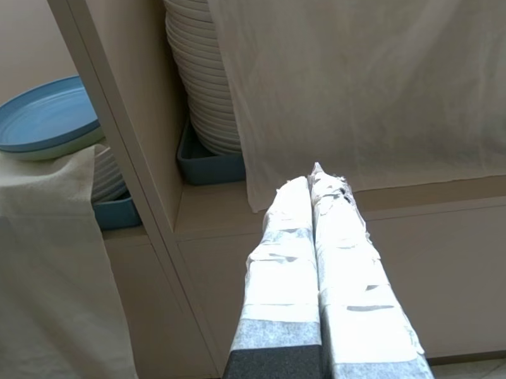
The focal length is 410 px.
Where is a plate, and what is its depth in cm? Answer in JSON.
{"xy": [46, 116], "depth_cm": 55.8}
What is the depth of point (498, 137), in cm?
48.1
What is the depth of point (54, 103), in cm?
58.0
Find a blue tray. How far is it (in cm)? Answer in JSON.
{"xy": [209, 168], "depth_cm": 51.9}
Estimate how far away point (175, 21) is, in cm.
45.2
